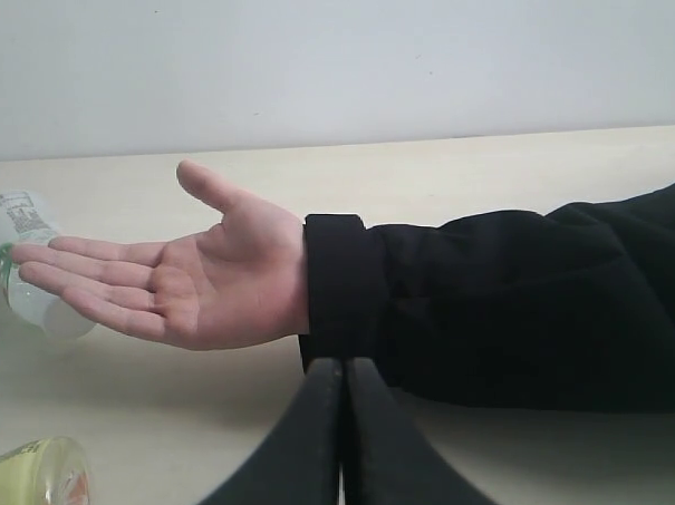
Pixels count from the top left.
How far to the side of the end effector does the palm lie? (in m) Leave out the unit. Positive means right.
-0.090
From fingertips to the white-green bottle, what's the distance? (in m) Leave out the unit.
0.404
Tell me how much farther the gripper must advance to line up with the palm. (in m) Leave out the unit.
0.179
